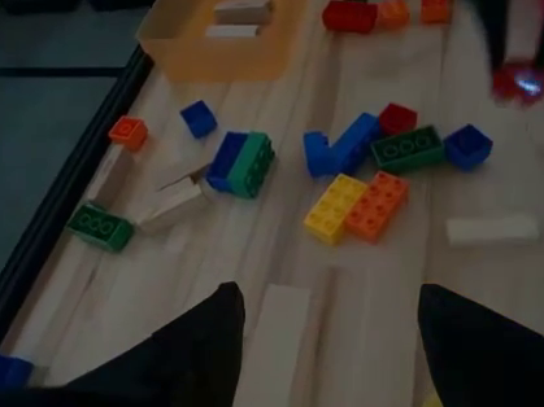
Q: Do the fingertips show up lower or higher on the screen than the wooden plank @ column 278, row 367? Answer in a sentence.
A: The fingertips are higher in the photo.
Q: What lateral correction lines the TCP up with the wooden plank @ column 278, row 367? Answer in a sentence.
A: The lateral move that lines the hand up with the wooden plank @ column 278, row 367 is 27 millimeters left.
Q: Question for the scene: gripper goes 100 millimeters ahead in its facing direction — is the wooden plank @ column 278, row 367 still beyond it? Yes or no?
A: yes
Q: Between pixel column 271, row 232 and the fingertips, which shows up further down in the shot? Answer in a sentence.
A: In the shot, the fingertips appear further down.
